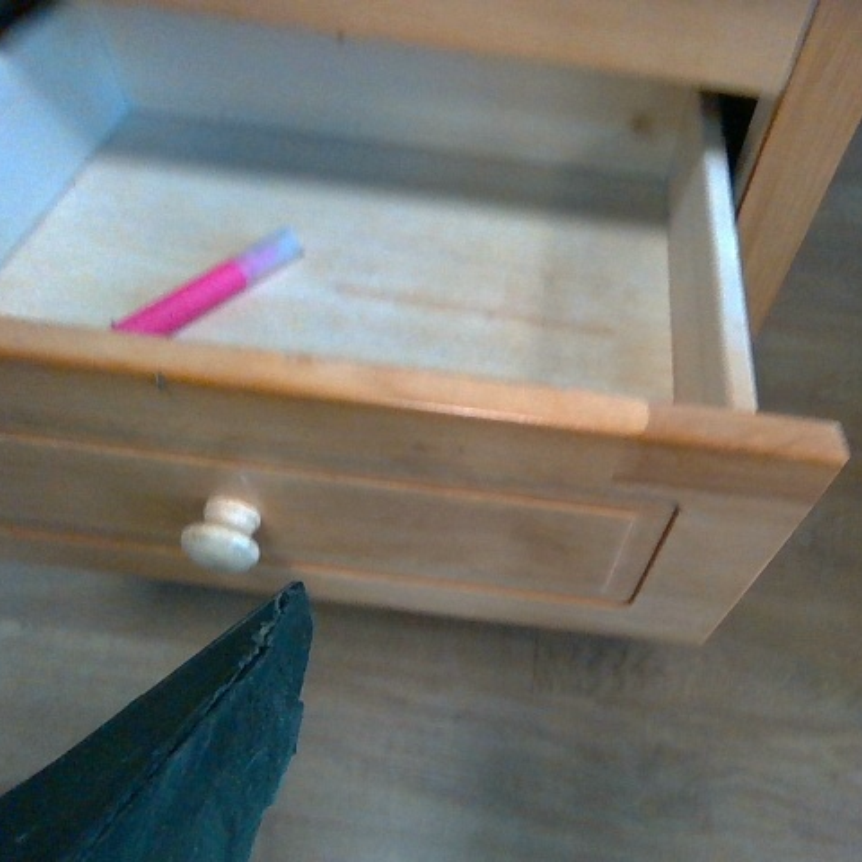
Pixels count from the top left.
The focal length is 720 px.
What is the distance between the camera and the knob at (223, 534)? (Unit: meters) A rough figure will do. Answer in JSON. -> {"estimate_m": 0.23}
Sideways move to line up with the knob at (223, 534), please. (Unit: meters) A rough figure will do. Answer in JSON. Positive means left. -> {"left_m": 0.11}
